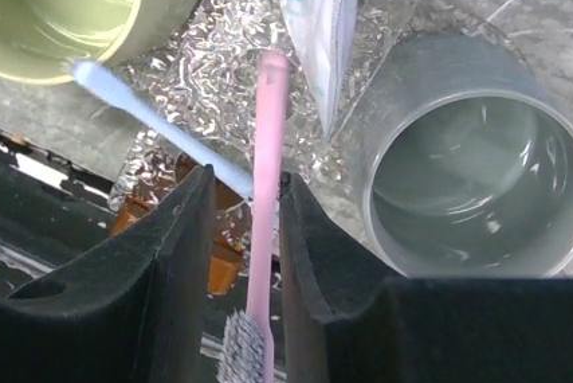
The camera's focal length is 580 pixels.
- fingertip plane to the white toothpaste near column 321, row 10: 2.4cm
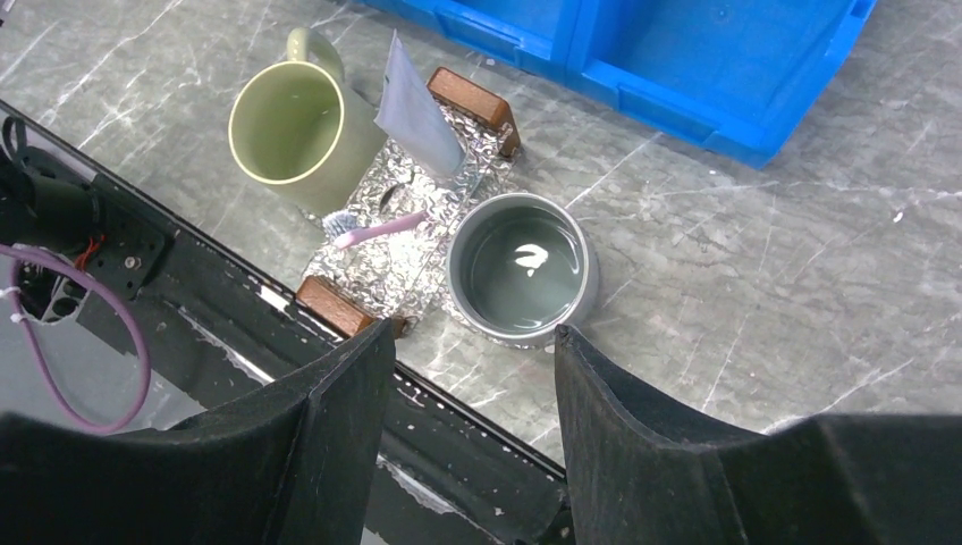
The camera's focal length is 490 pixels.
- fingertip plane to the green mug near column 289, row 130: 27.0cm
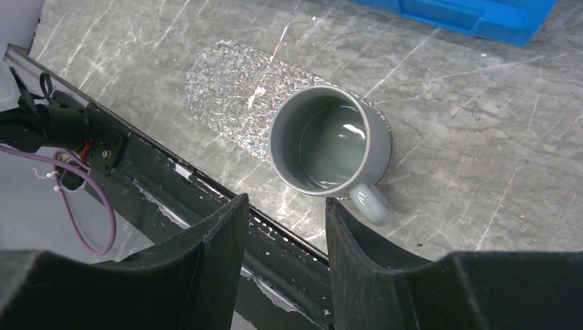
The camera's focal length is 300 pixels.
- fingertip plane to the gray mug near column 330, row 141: 14.4cm
